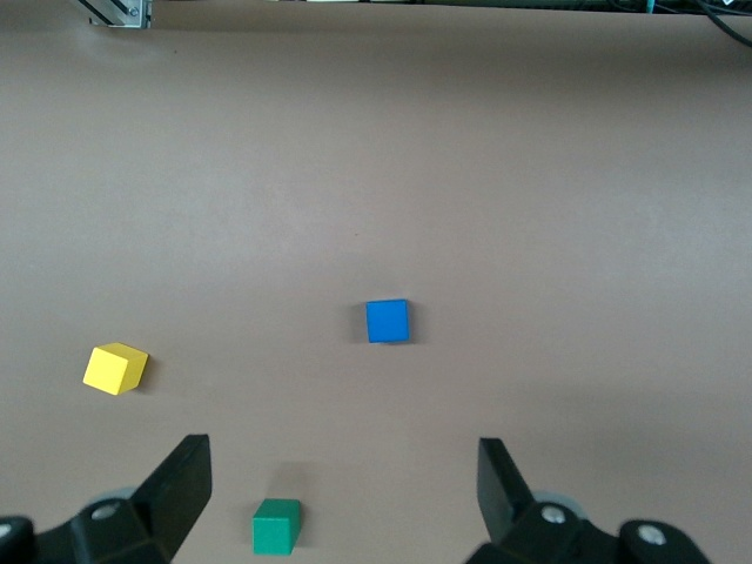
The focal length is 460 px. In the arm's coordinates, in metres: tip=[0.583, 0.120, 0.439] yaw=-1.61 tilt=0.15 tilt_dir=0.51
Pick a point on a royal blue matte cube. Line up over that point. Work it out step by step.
Royal blue matte cube: pixel (388, 320)
Going straight down, the gripper lands at: (393, 337)
Error right in the picture ~ -0.006 m
Error up in the picture ~ 0.021 m
Picture right, in the arm's axes = (cos(yaw), sin(yaw)) = (cos(-1.61), sin(-1.61)) = (-0.039, -0.999)
Picture up, in the arm's axes = (-sin(yaw), cos(yaw)) = (0.999, -0.039)
Move = error right * picture right + error up * picture up = -0.006 * (-0.039, -0.999) + 0.021 * (0.999, -0.039) = (0.021, 0.005) m
Target = tip + move = (0.583, 0.120) + (0.021, 0.005) = (0.604, 0.125) m
Length of the move = sqrt(0.021**2 + 0.005**2) = 0.022 m
Lined up before moving (within 0.02 m)? 0.022 >= 0.02, so no
